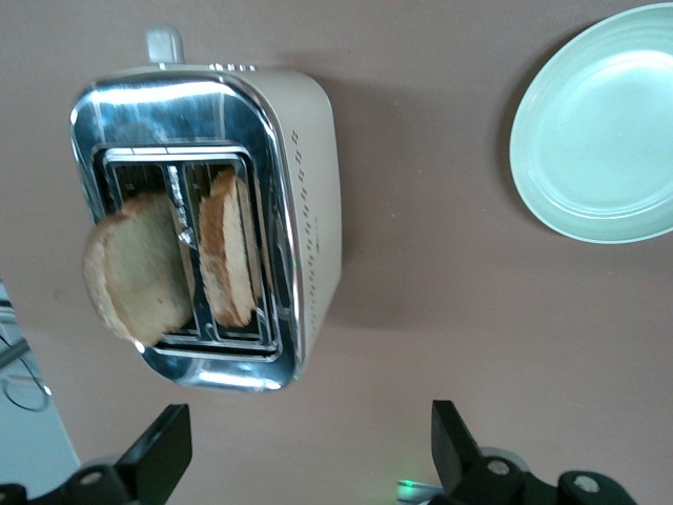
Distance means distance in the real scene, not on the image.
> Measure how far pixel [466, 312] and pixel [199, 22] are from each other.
419 millimeters
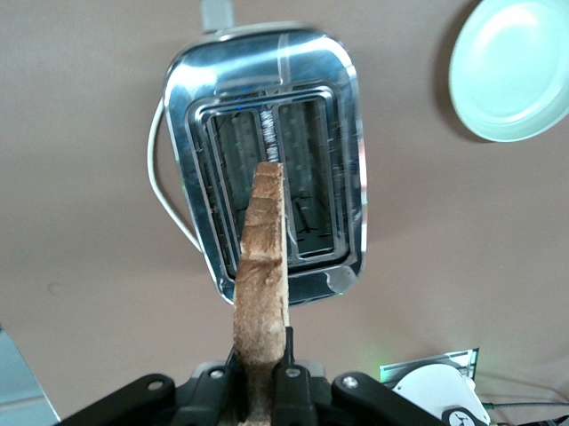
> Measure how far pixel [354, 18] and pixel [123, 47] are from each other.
273 millimeters
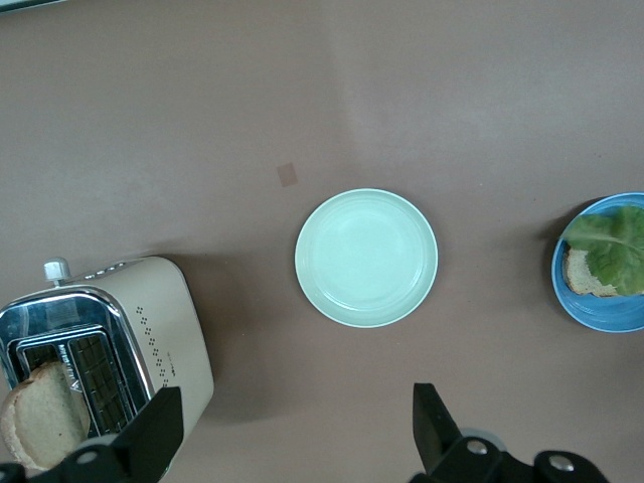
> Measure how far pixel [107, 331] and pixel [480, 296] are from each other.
489 millimeters
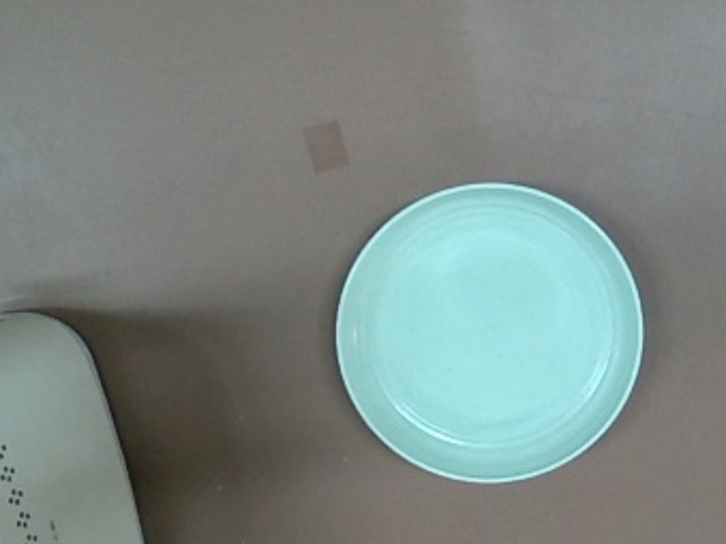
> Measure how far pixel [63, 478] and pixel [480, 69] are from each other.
357 millimeters
